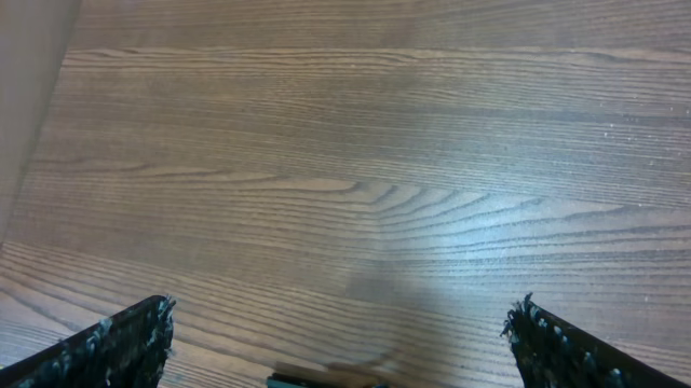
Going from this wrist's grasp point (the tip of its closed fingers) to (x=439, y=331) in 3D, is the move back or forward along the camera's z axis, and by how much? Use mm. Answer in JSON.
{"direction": "forward", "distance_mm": 236}

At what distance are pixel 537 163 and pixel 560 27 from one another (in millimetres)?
154

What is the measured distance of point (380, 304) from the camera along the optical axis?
34.7 cm

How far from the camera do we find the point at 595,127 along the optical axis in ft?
1.121

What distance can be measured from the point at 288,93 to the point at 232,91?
7.5 centimetres

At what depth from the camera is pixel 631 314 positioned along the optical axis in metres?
0.304

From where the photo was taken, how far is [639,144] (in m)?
0.331

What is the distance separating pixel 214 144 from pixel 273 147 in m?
0.078

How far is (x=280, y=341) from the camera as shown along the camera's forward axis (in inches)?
14.14

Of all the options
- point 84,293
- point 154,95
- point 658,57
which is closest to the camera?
point 658,57

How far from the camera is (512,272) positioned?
33.0cm

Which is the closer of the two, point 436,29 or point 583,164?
point 583,164

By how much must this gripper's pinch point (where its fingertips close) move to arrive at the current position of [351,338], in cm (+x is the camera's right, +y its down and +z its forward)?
(0.5, 10.9, 25.1)

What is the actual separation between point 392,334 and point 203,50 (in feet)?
1.373

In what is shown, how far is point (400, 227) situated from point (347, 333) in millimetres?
118

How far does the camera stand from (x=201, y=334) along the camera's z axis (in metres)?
0.377

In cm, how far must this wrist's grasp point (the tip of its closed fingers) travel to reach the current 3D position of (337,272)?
27.1

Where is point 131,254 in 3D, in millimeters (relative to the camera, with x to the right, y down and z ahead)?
(-258, 72, 416)

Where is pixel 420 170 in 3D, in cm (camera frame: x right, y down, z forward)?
(7.7, -2.5, 36.7)

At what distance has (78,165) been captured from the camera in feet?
1.512

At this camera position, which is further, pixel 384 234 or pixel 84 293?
pixel 84 293

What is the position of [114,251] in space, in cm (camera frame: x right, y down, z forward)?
(-28.1, 6.9, 42.1)

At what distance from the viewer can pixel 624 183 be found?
1.071 feet

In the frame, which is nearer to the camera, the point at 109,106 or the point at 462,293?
the point at 462,293

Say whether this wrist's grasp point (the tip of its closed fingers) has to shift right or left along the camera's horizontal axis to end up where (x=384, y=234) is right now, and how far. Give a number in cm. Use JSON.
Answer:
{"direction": "right", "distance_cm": 4.0}

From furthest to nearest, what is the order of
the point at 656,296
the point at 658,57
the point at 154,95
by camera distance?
the point at 154,95
the point at 658,57
the point at 656,296

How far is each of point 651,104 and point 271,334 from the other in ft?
1.447
